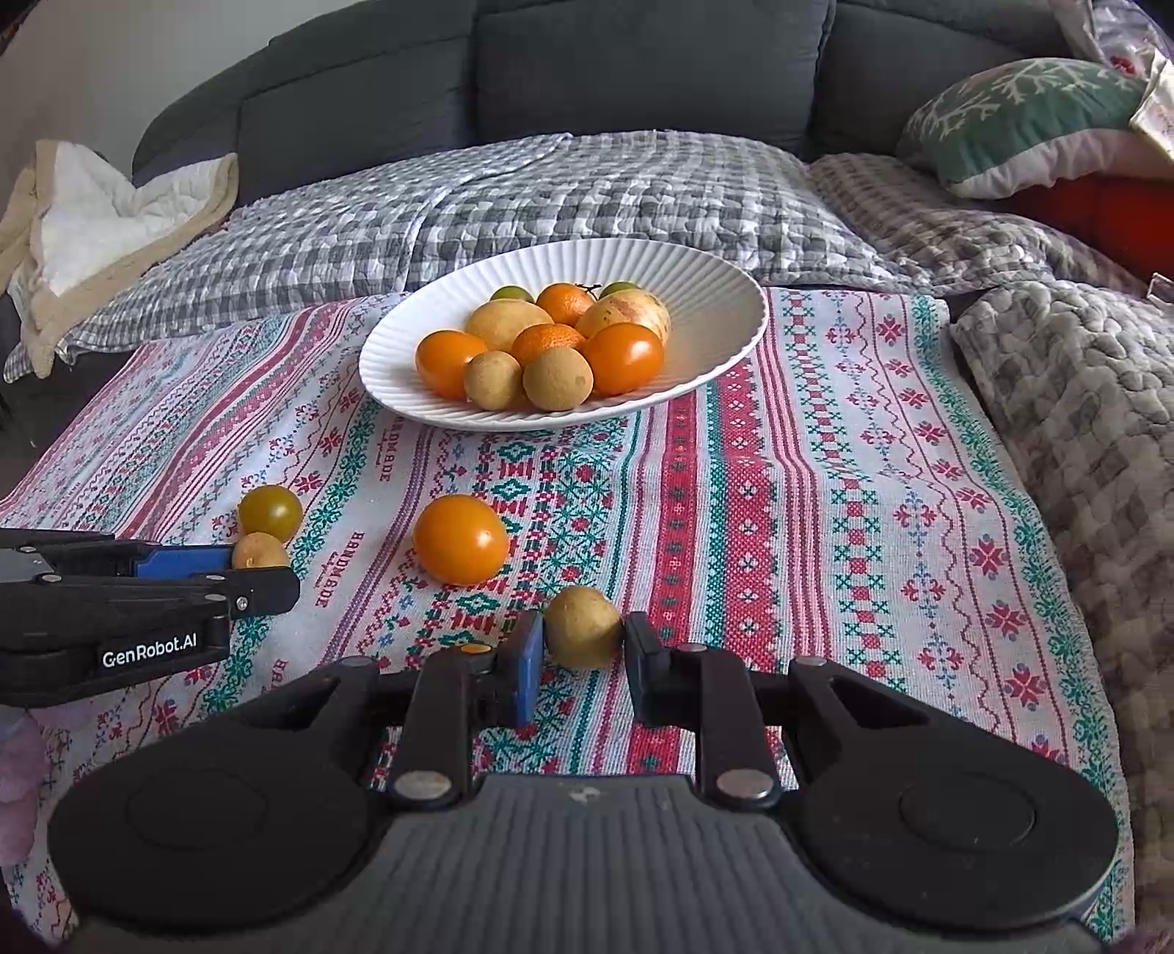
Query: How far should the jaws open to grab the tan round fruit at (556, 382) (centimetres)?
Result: 2.7cm.
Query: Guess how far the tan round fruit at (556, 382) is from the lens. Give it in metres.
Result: 0.212m.
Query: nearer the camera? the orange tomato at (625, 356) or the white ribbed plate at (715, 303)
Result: The orange tomato.
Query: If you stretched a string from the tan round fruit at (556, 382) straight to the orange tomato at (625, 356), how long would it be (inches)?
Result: 1.3in.
